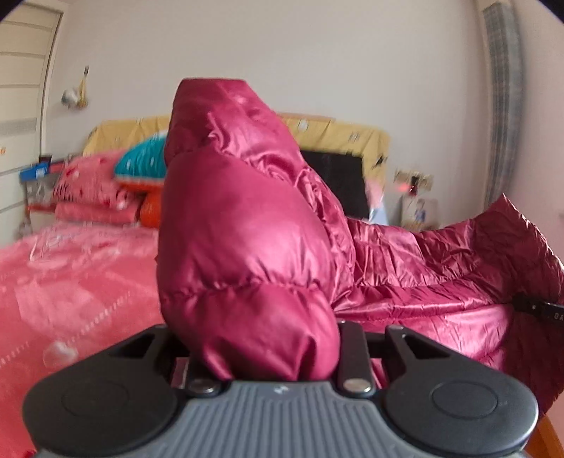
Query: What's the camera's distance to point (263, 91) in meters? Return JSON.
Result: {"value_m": 1.299}
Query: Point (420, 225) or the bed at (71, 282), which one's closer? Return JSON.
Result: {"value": "bed at (71, 282)"}
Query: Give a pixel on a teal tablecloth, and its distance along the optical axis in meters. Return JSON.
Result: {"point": null, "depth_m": null}
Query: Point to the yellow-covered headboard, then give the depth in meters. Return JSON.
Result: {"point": [338, 136], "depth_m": 1.284}
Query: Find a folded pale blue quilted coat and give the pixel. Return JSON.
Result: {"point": null}
